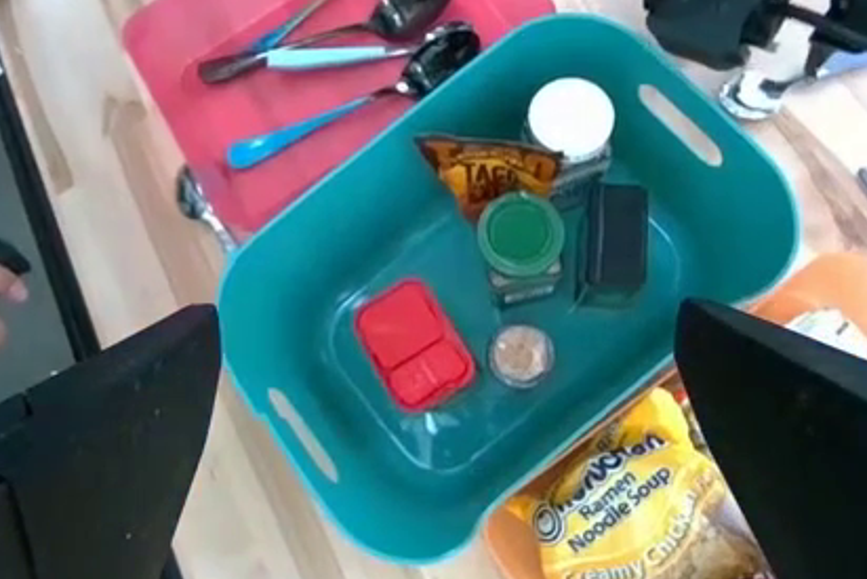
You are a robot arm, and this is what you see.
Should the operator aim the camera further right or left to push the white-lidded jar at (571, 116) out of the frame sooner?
left
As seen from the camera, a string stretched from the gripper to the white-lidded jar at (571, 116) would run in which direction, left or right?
right
